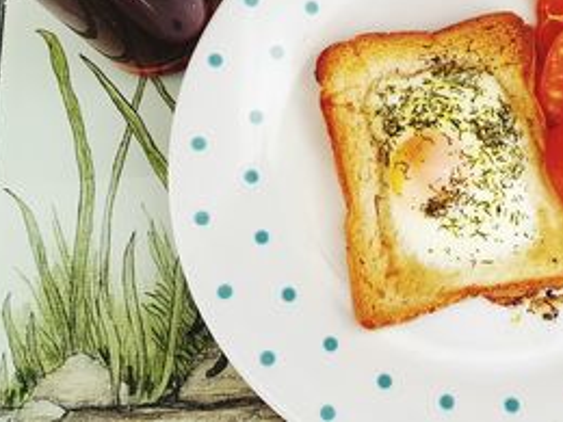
The true width of the bread located at (442,169) is 82 mm.
The bread located at (442,169) has a depth from the camera of 661 mm.
